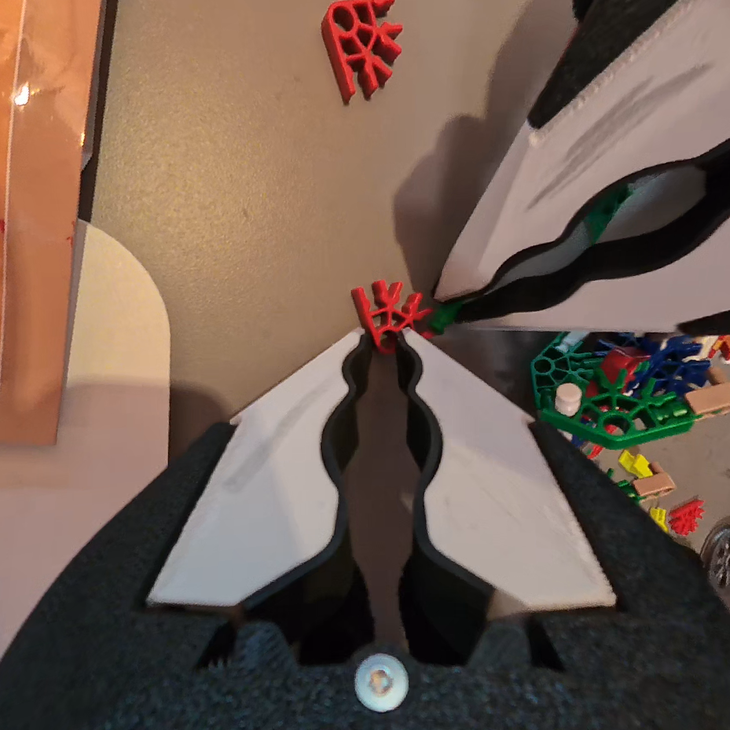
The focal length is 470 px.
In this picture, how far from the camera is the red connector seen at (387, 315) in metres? 0.153 m.
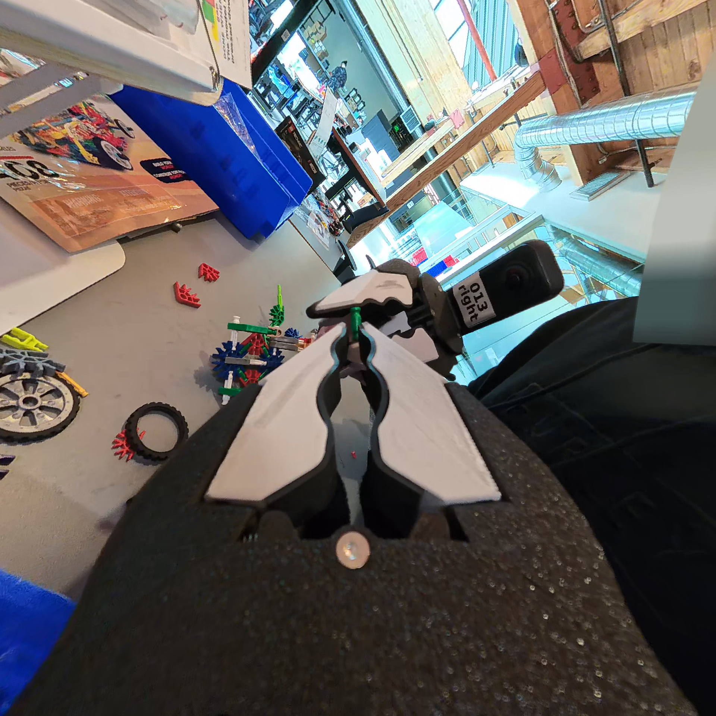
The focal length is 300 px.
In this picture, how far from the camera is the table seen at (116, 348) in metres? 0.239 m.
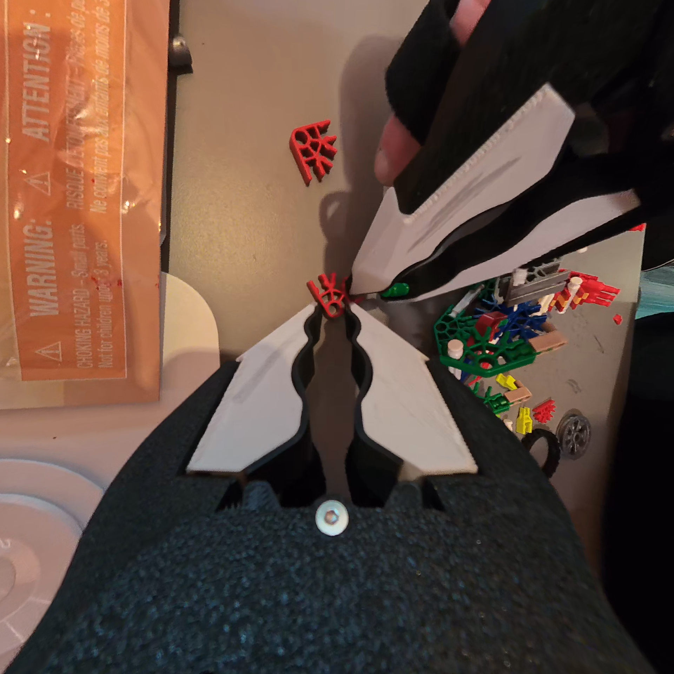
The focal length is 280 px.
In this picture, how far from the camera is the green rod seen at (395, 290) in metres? 0.134 m.
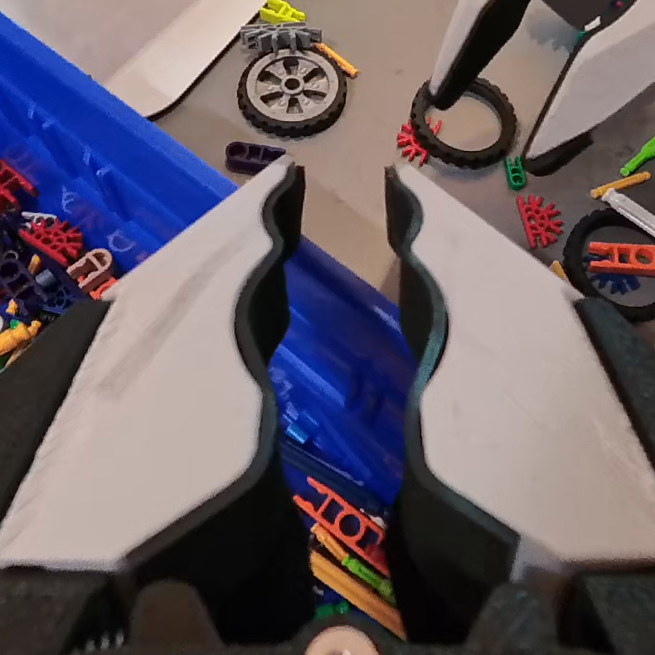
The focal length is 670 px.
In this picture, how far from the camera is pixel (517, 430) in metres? 0.077 m.
